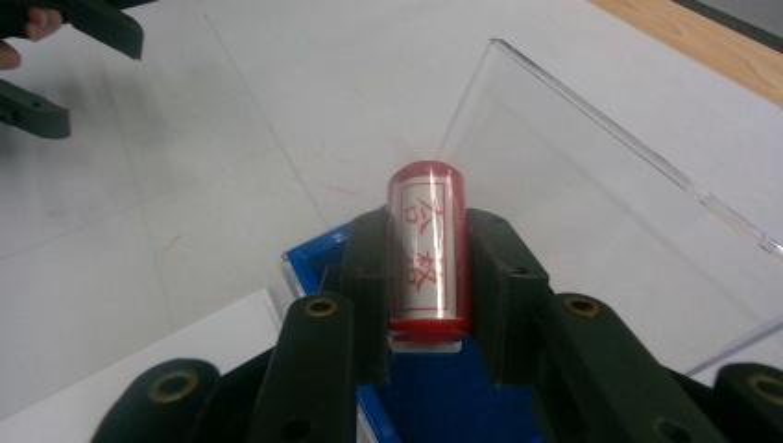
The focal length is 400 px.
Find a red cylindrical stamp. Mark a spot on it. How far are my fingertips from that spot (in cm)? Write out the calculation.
Where the fingertips would meet: pixel (422, 252), depth ≈ 11.2 cm
Red cylindrical stamp: pixel (427, 222), depth ≈ 9.6 cm
Forward = object depth - fingertip depth = 9.6 - 11.2 = -1.6 cm
Right of the fingertips ≈ 0.0 cm
Down from the fingertips ≈ -0.8 cm
Total distance = sqrt(forward^2 + right^2 + down^2) = sqrt((-1.6)^2 + 0.0^2 + (-0.8)^2) = 1.8 cm
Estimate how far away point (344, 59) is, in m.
0.312
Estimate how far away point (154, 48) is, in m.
0.331
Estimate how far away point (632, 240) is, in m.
0.211
